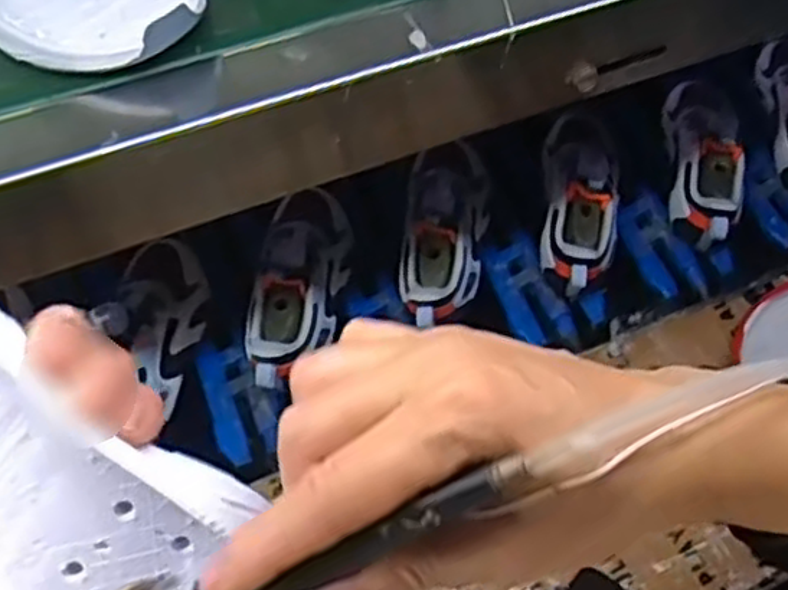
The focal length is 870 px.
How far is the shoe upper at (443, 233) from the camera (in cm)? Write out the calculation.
Endpoints: (456, 140), (433, 326)
Real size ≈ 17.2 cm
Size in the image = sqrt((456 - 433)^2 + (326 - 140)^2) = 187 px
Distance = focal length * real size / size in the image = 870 * 17.2 / 187 = 80.0 cm
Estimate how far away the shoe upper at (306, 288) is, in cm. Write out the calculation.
Endpoints: (324, 189), (270, 389)
Real size ≈ 18.3 cm
Size in the image = sqrt((324 - 270)^2 + (389 - 189)^2) = 207 px
Distance = focal length * real size / size in the image = 870 * 18.3 / 207 = 76.9 cm
